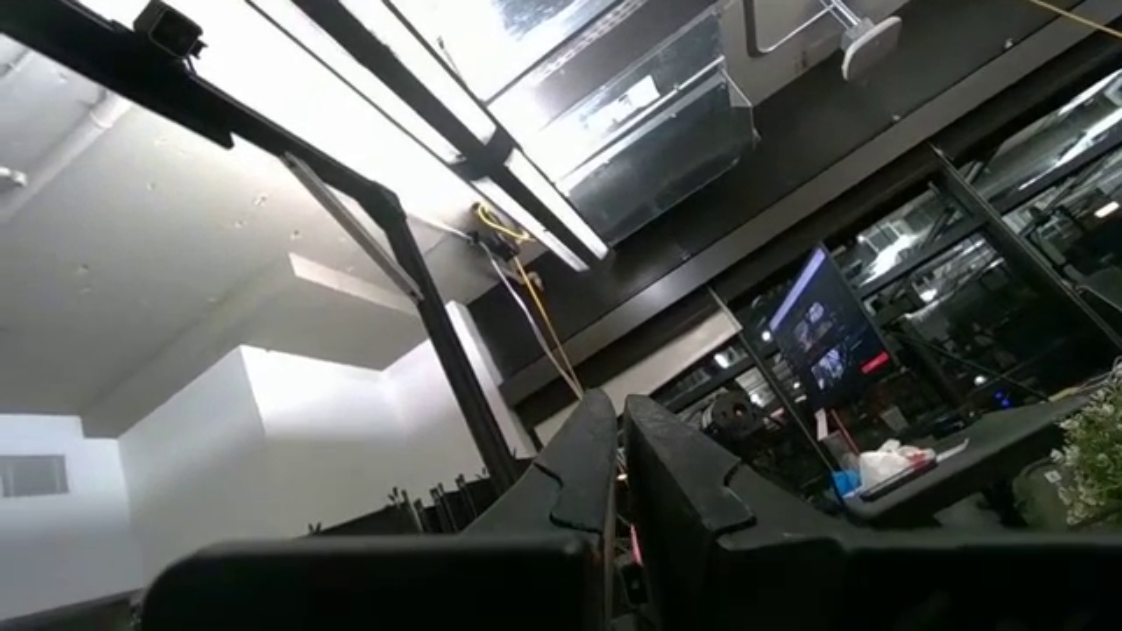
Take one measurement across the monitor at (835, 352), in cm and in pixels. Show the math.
Actual size ≈ 31.6 cm
Edges: (793, 285), (860, 392)
Size in the image = √((860 − 793)² + (392 − 285)²) = 126 px
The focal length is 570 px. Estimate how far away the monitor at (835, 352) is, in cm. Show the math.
Distance = focal length × actual size / size in the image = 570 × 31.6 / 126 = 143.0 cm
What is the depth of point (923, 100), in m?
3.353
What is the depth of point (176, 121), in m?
0.681
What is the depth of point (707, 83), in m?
2.795
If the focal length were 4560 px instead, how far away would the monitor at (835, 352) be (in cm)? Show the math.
Distance = focal length × actual size / size in the image = 4560 × 31.6 / 126 = 1143.6 cm
